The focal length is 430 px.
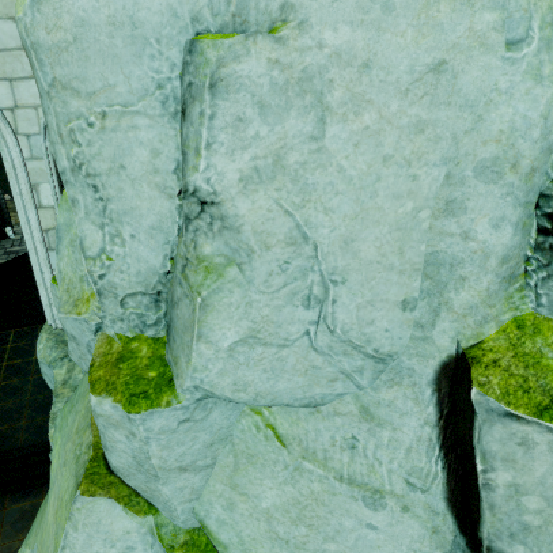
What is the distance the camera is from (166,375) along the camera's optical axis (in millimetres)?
2924

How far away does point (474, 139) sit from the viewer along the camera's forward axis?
2268 mm

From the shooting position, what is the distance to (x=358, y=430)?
9.98 feet

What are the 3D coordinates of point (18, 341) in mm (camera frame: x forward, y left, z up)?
(20833, 13034, -3246)

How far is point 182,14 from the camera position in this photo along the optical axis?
7.09ft

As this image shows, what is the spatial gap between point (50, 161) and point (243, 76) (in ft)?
19.1

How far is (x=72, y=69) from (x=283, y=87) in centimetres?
120

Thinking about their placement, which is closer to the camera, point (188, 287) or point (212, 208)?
point (212, 208)

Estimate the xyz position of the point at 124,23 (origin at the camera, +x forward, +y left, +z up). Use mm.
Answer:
(2158, 818, 1354)

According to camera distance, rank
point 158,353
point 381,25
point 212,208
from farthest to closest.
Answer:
1. point 158,353
2. point 212,208
3. point 381,25

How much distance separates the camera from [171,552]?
3.58 m

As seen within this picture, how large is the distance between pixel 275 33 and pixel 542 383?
7.00 feet

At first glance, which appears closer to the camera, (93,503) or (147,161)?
(147,161)

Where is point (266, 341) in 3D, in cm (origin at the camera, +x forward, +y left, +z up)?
(271, 8, -39)

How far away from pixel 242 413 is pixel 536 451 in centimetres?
180

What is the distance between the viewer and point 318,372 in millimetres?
2870

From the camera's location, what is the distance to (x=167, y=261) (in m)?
2.81

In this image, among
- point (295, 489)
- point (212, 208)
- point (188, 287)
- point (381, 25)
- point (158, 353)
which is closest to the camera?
point (381, 25)

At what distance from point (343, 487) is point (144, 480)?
1441 mm

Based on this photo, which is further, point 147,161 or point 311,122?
point 147,161

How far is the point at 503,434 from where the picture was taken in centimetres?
232

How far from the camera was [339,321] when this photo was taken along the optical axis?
2636 mm

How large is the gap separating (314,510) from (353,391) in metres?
0.99
